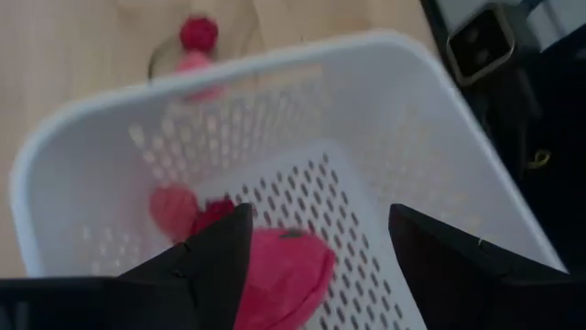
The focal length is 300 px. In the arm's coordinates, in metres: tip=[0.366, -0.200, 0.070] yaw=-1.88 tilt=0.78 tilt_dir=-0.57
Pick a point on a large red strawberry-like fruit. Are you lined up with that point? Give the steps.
Large red strawberry-like fruit: pixel (278, 280)
Going straight down, the gripper lands at: (287, 243)
Offset right in the image ~ -0.004 m
Offset up in the image ~ -0.019 m
Image right, in the arm's axes = (cos(yaw), sin(yaw)) = (cos(-1.88), sin(-1.88)) = (-0.304, -0.953)
Image up, in the arm's axes = (-sin(yaw), cos(yaw)) = (0.953, -0.304)
Move = offset right * image right + offset up * image up = -0.004 * (-0.304, -0.953) + (-0.019) * (0.953, -0.304) = (-0.017, 0.010) m
Goal = tip + move = (0.366, -0.200) + (-0.017, 0.010) = (0.349, -0.190) m
Length of the move = sqrt((-0.017)**2 + 0.010**2) = 0.01972 m
Lined up (within 0.02 m)? 0.01972 < 0.02, so yes
